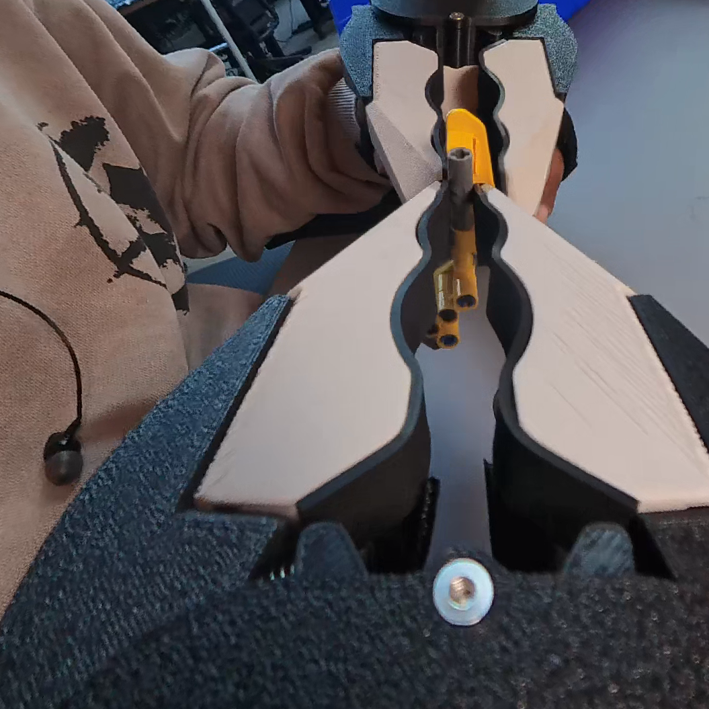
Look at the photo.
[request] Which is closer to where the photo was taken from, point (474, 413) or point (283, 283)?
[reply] Point (474, 413).
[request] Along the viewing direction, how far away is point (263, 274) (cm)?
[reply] 42.0 cm.
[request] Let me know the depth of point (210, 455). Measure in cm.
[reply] 7.8 cm.
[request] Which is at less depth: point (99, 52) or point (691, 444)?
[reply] Point (691, 444).
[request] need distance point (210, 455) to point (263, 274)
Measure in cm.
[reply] 35.4 cm.
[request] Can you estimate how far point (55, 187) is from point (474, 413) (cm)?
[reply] 21.6 cm.
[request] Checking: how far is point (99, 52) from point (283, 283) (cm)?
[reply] 17.7 cm.
